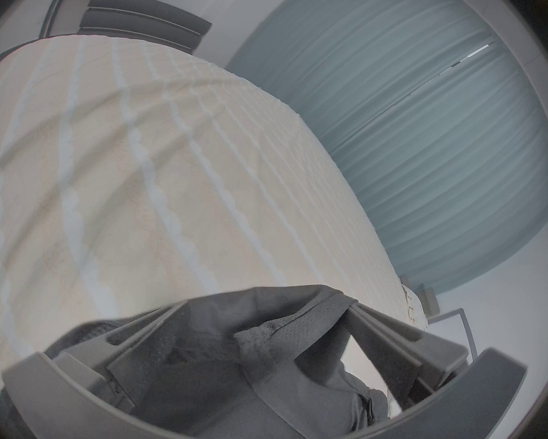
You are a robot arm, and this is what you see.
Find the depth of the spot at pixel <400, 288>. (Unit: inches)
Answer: Depth: 34.8 in.
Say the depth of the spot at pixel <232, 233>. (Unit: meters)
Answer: The spot at pixel <232, 233> sits about 0.170 m away.
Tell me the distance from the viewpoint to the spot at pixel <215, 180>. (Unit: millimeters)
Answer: That's 188 mm.
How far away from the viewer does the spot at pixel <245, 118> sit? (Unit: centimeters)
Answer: Roughly 34.9 cm from the viewpoint.
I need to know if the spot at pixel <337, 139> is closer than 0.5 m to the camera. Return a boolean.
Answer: False
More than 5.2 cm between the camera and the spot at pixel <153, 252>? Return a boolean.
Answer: True
